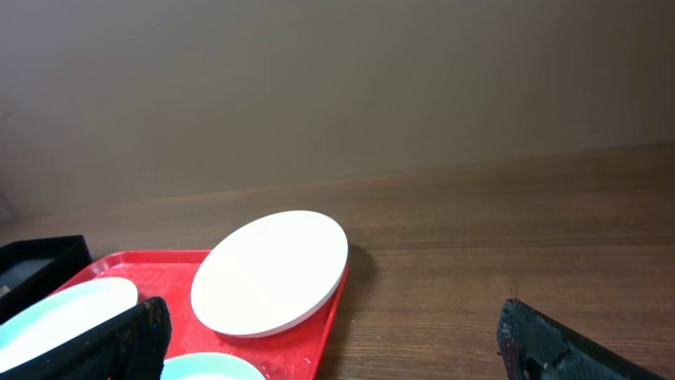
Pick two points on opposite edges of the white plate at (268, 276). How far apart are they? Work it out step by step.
Real size ≈ 17.6 cm
Edges: (195, 312), (345, 237)
Apparent size = √((345 - 195)² + (312 - 237)²) = 168 px
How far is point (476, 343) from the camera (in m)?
0.282
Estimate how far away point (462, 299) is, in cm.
32.7
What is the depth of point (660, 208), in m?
0.383
